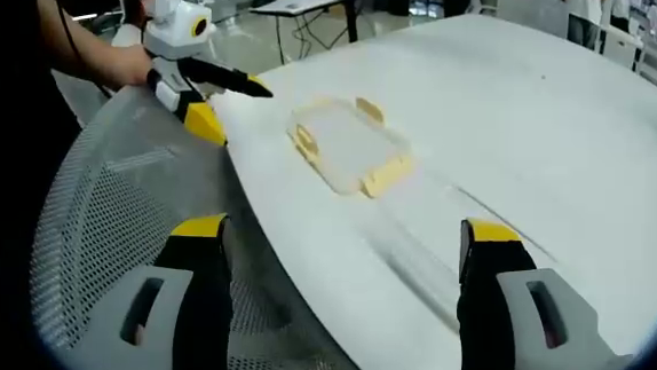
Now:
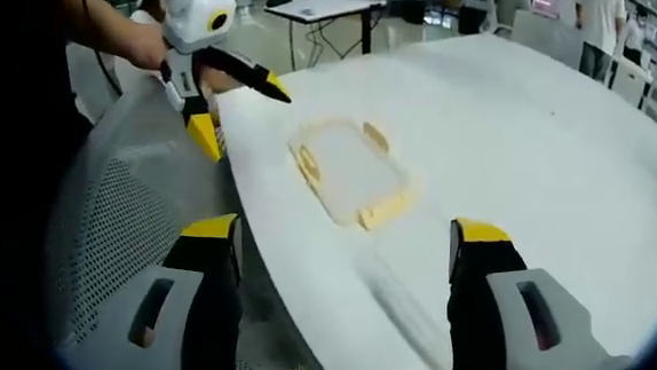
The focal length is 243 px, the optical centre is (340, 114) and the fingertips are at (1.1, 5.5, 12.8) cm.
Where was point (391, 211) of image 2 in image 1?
[392, 175]
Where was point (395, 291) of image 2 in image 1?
[410, 256]
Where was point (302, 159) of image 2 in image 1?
[299, 137]
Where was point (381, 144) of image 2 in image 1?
[376, 116]
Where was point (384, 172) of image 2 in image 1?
[380, 142]
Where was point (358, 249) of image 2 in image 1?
[364, 216]
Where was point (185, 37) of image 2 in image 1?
[171, 42]
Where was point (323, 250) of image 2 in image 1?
[328, 221]
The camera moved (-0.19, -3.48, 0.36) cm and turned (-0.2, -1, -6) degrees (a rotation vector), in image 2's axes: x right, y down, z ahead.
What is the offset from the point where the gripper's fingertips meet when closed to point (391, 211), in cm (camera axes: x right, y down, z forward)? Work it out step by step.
Match in image 1: (392, 175)
Lens distortion: too large to triangulate
Depth by eye ≈ 24.8 cm
Right of the camera ≈ 5.6 cm
Down from the camera ≈ 10.7 cm
From the fingertips = (right, down, depth) − fingertips = (5.6, 10.7, 24.8) − (1.1, 5.5, 12.8) = (4.5, 5.2, 12.0) cm
Is that point where the fingertips would close? no
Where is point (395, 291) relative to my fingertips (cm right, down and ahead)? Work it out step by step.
Match in image 1: (410, 256)
Lens distortion: too large to triangulate
Depth by eye ≈ 17.3 cm
Right of the camera ≈ 5.0 cm
Down from the camera ≈ 16.0 cm
From the fingertips = (right, down, depth) − fingertips = (5.0, 16.0, 17.3) − (1.1, 5.5, 12.8) = (3.9, 10.5, 4.5) cm
Is that point where the fingertips would close? no
